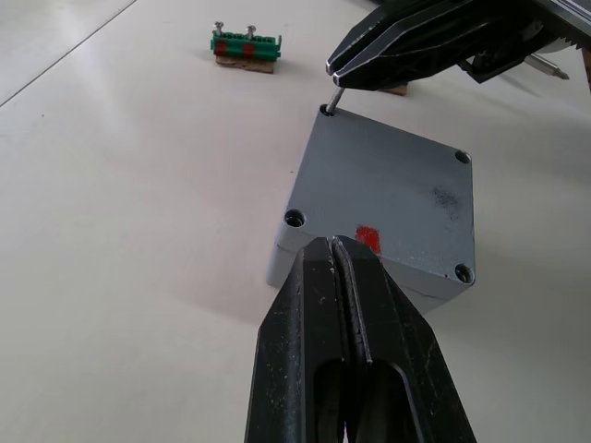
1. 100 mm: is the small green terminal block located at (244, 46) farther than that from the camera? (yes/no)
Yes.
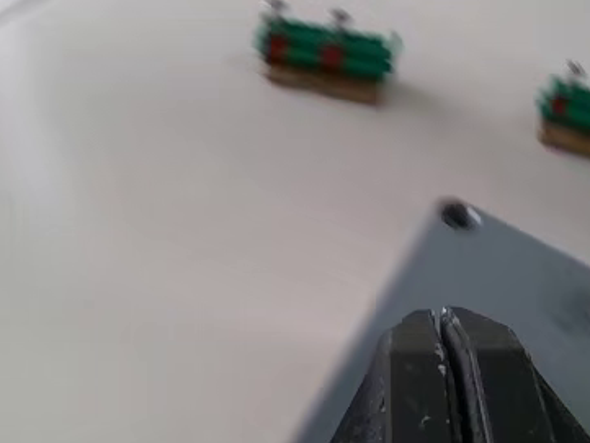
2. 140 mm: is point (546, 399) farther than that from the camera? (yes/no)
No.
